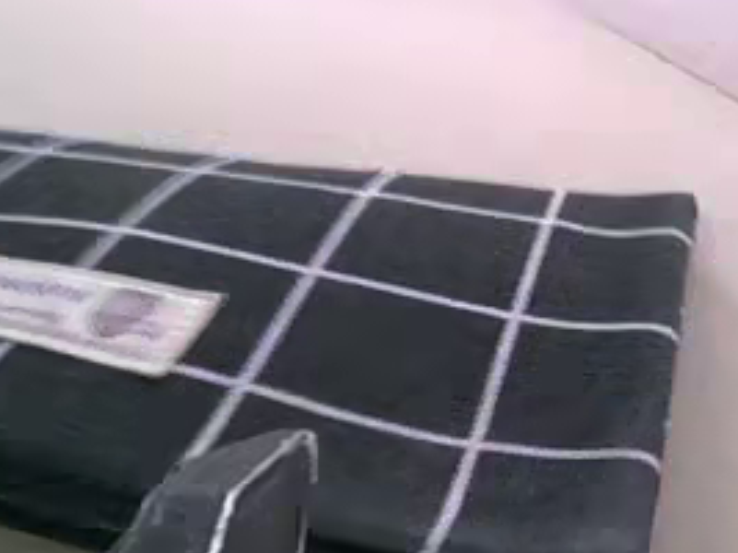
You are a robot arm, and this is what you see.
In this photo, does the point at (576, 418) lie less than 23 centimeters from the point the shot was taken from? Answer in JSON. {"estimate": true}
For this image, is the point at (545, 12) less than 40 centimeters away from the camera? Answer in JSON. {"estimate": true}
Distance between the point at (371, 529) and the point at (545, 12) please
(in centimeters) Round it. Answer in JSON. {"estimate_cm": 19}
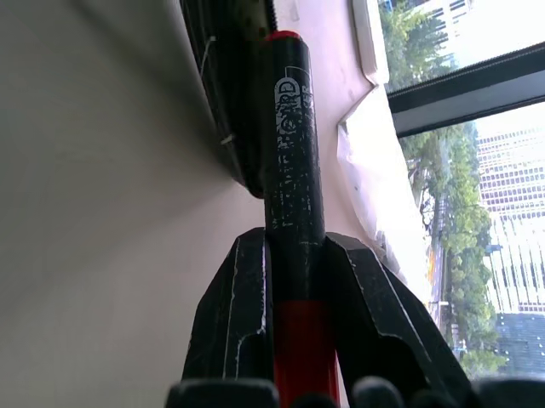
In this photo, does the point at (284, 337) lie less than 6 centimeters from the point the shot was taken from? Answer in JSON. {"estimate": false}
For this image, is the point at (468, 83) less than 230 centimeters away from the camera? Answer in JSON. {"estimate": true}
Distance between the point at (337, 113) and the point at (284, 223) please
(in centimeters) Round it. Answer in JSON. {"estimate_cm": 39}
